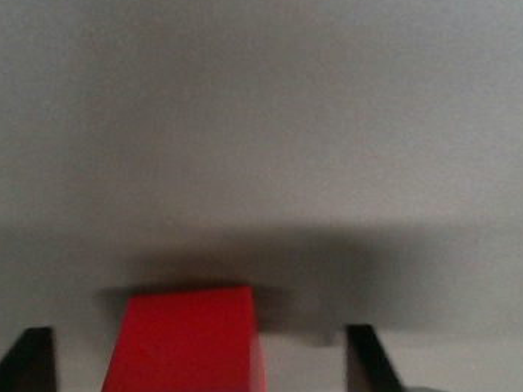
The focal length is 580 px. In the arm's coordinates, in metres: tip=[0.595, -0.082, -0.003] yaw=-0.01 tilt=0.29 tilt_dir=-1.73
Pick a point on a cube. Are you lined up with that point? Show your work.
Cube: pixel (187, 382)
Going straight down, the gripper lands at: (200, 343)
Error right in the image ~ 0.001 m
Error up in the image ~ 0.018 m, ignoring height (the point only appears below the landing spot because of the viewpoint)
Image right, in the arm's axes = (cos(yaw), sin(yaw)) = (cos(-0.01), sin(-0.01)) = (1.000, -0.010)
Image up, in the arm's axes = (-sin(yaw), cos(yaw)) = (0.010, 1.000)
Move = error right * image right + error up * image up = 0.001 * (1.000, -0.010) + 0.018 * (0.010, 1.000) = (0.001, 0.018) m
Goal = tip + move = (0.595, -0.082) + (0.001, 0.018) = (0.596, -0.064) m
Distance to move = sqrt(0.001**2 + 0.018**2) = 0.018 m
Lined up (within 0.02 m)? 0.018 < 0.02, so yes
